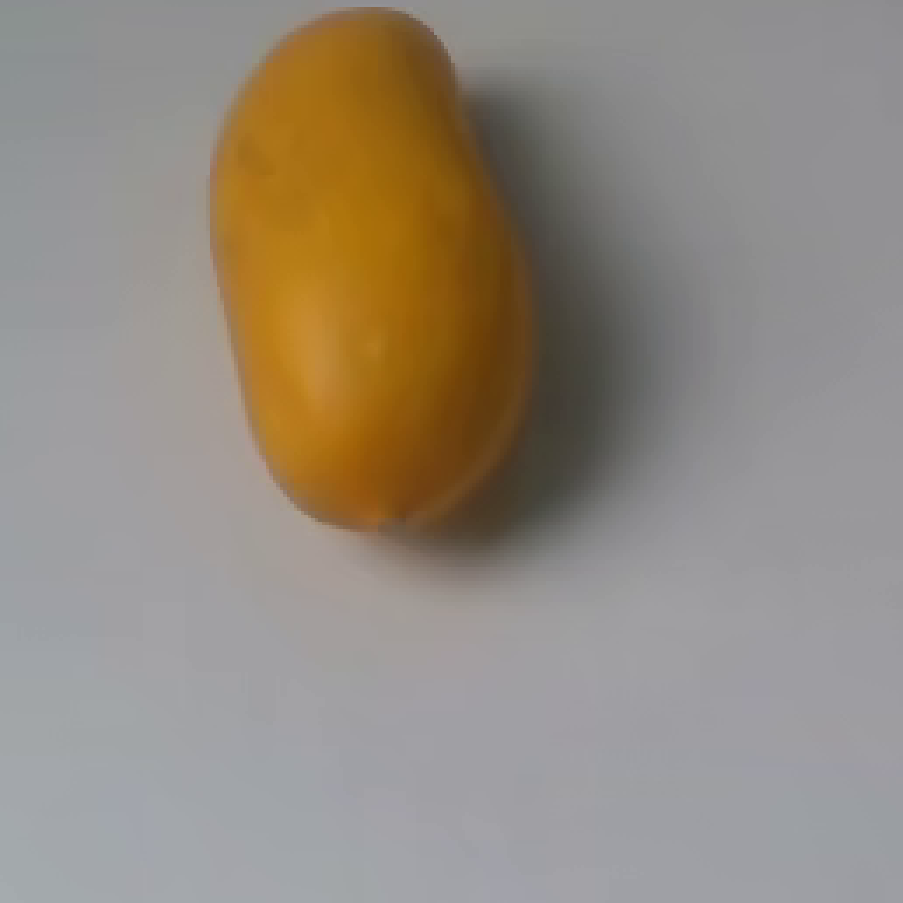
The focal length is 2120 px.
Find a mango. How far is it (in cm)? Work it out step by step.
Pixel: (369, 271)
Opposite edges: (225, 303), (520, 243)
Span in pixels = sqrt((520 - 225)^2 + (303 - 243)^2) = 301 px
Physical span: about 5.9 cm
Distance = focal length * physical span / span in pixels = 2120 * 5.9 / 301 = 41.6 cm
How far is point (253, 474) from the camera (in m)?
0.435
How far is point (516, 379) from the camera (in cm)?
39.9
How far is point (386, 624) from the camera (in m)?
0.411
